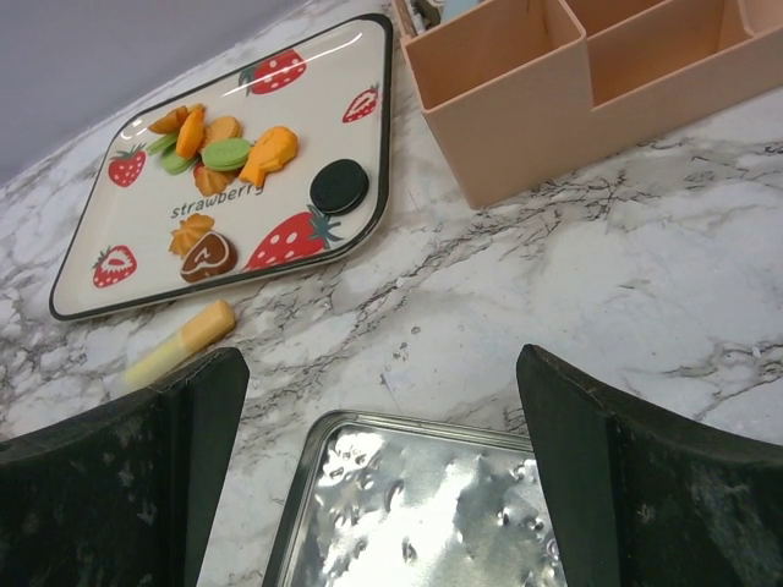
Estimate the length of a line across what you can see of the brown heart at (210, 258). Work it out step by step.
True size ~ 4.7 cm
Edges: (188, 282), (228, 241)
Apparent size = sqrt((228 - 188)**2 + (282 - 241)**2) = 57 px
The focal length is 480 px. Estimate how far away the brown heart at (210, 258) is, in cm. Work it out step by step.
Distance = focal length * true size / apparent size = 480 * 4.7 / 57 = 39.6 cm
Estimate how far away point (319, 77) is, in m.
0.449
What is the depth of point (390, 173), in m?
0.359
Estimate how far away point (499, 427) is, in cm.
24.7
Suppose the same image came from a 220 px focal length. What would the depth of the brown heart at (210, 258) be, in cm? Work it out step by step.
Distance = focal length * true size / apparent size = 220 * 4.7 / 57 = 18.1 cm
